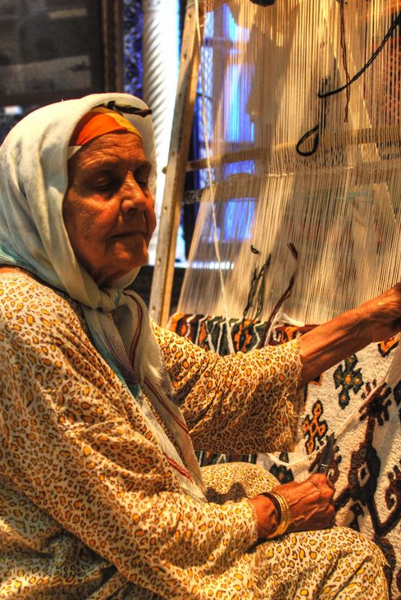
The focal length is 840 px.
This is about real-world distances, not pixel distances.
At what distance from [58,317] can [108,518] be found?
33cm

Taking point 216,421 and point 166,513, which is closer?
point 166,513

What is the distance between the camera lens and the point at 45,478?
1294 mm

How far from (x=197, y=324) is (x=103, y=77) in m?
3.72

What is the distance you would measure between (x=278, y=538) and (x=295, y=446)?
1.21 feet

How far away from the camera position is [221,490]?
5.89ft

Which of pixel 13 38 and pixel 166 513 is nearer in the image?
pixel 166 513

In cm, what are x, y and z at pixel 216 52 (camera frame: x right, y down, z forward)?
(5, -71, 246)

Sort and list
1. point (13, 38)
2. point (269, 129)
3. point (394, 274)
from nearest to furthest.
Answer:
1. point (394, 274)
2. point (269, 129)
3. point (13, 38)

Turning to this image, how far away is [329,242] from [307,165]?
217 millimetres

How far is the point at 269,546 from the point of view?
147cm

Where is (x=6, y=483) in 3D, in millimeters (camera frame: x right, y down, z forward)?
(-313, 296, 1337)

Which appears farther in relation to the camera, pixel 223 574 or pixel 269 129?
pixel 269 129

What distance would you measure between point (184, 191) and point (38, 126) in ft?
4.30

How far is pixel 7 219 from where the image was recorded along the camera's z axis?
145 cm

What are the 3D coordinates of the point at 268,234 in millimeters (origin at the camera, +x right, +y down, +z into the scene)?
(179, -172, 2232)

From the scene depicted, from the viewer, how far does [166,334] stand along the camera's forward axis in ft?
5.99

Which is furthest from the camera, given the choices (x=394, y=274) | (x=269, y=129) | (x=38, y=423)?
(x=269, y=129)

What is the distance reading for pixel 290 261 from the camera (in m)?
2.14

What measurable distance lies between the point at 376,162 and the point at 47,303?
2.89ft

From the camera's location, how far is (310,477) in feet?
5.29

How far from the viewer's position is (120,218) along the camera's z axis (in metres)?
1.48

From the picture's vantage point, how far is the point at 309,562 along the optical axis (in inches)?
57.8
